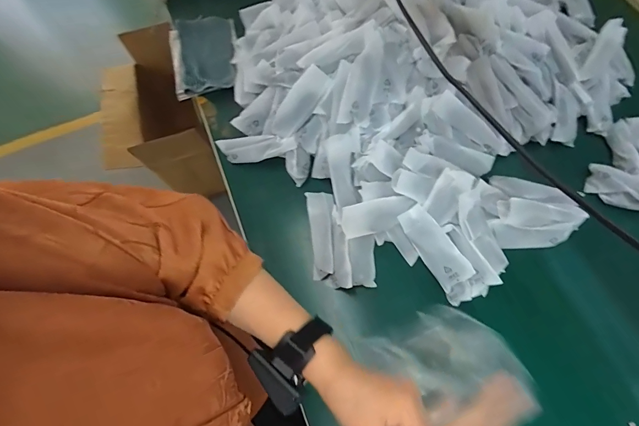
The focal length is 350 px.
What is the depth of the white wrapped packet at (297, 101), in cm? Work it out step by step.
Edges: (321, 70), (279, 136)
Real size ≈ 14.3 cm
Apparent size = √((321 − 279)² + (136 − 70)²) = 78 px
Distance from the camera = focal length × real size / apparent size = 350 × 14.3 / 78 = 64.2 cm
